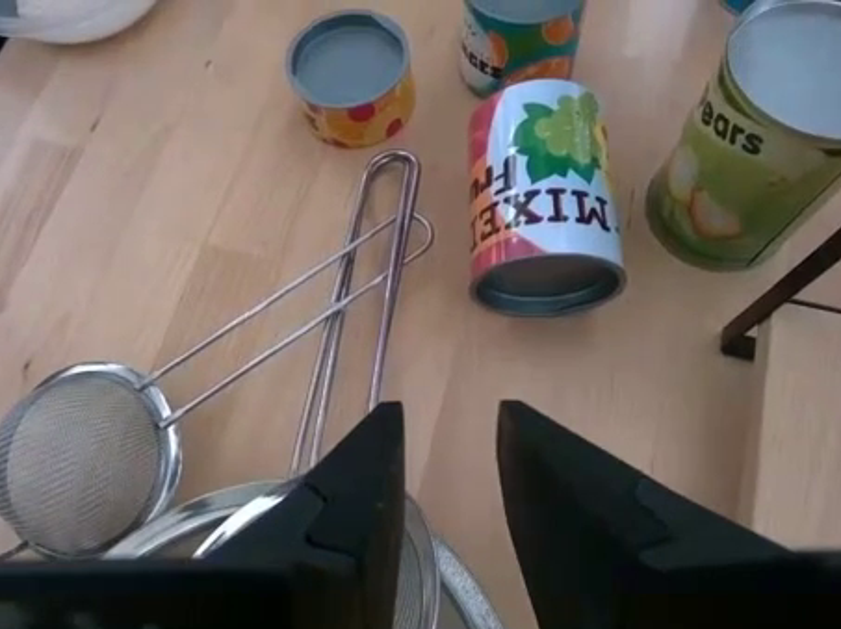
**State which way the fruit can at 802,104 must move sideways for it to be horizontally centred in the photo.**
left

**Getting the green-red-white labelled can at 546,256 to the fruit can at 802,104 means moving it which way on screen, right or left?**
right

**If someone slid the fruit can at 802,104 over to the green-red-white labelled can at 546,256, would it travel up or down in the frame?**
down

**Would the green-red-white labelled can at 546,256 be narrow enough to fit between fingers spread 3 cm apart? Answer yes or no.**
no

